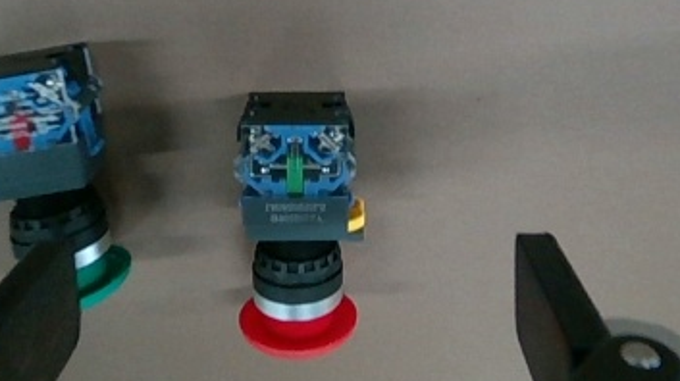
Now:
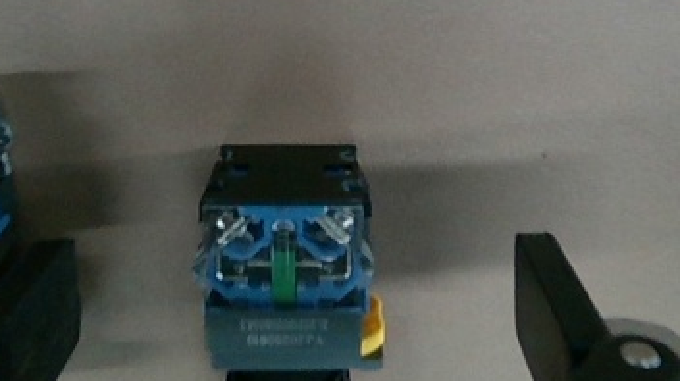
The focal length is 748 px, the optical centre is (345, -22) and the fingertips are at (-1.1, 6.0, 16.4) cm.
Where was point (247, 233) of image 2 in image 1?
[270, 145]
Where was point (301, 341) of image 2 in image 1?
[307, 219]
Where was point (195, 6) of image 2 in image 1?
out of view
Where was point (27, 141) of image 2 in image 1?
[114, 89]
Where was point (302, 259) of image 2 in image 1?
[307, 163]
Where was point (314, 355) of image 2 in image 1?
[316, 229]
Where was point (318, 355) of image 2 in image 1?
[319, 229]
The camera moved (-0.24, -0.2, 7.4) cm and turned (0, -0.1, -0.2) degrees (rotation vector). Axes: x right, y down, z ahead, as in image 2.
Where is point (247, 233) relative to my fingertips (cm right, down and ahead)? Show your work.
Same point in image 1: (270, 145)
Lens distortion: small
With the camera's turn undone = (270, 145) rotated by (0, 0.1, 0.2) degrees = (271, 145)
Shift in y = 145 − 233 = -88 px
Pixels from centre = 145 − (-22) = 167 px
Depth = (focal length × move down − pixels from centre × move ahead) / shift = (748 × (-0.2) − 167 × 7.4) / (-88) = (-149.6 − 1235.8) / (-88) = -1385.4 / (-88) = 15.7 cm
Right of the camera = (x − centre x) × depth / focal length = (247 − 345) × 15.7 / 748 = -2.1 cm
Down from the camera = (y − centre y) × depth / focal length = (233 − (-22)) × 15.7 / 748 = 5.4 cm
Offset = (right, down, depth) − fingertips = (-2.1, 5.4, 15.7) − (-1.1, 6.0, 16.4) = (-1.0, -0.6, -0.7) cm
Between the fingers? yes
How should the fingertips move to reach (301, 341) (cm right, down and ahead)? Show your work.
Same point in image 1: (307, 219)
Lens distortion: small
With the camera's turn undone = (307, 219) rotated by (0, 0.1, 0.2) degrees = (307, 219)
Shift in y = 219 − 341 = -122 px
Pixels from centre = 219 − (-22) = 241 px
Depth = (focal length × move down − pixels from centre × move ahead) / shift = (748 × (-0.2) − 241 × 7.4) / (-122) = (-149.6 − 1783.4) / (-122) = -1933 / (-122) = 15.8 cm
Right of the camera = (x − centre x) × depth / focal length = (301 − 345) × 15.8 / 748 = -0.9 cm
Down from the camera = (y − centre y) × depth / focal length = (341 − (-22)) × 15.8 / 748 = 7.7 cm
Offset = (right, down, depth) − fingertips = (-0.9, 7.7, 15.8) − (-1.1, 6.0, 16.4) = (0.2, 1.7, -0.6) cm
Between the fingers? maybe
